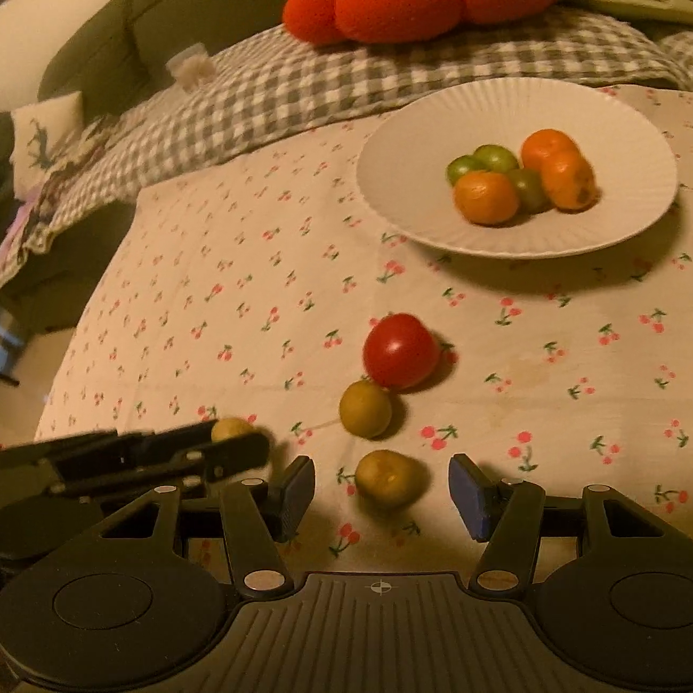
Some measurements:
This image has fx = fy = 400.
Which direction, right or left, would a robot push the cherry-print cloth at (x=646, y=367) to get it to the red fruit at (x=401, y=352)?
left
which direction does the cherry-print cloth at (x=646, y=367) need to be dragged to reach the white ribbed plate at (x=403, y=162), right or left?
left
Does the red fruit at (x=401, y=352) measure under 3 inches across?
yes
Assuming the white ribbed plate at (x=403, y=162) stays put, should the red fruit at (x=401, y=352) be carried down or up in the picture to reach it?
up
Toward the cherry-print cloth at (x=646, y=367) in the image: is the white ribbed plate at (x=403, y=162) moved up or down?
down
Compared with the white ribbed plate at (x=403, y=162), is the cherry-print cloth at (x=646, y=367) farther from the camera or closer to it?
closer
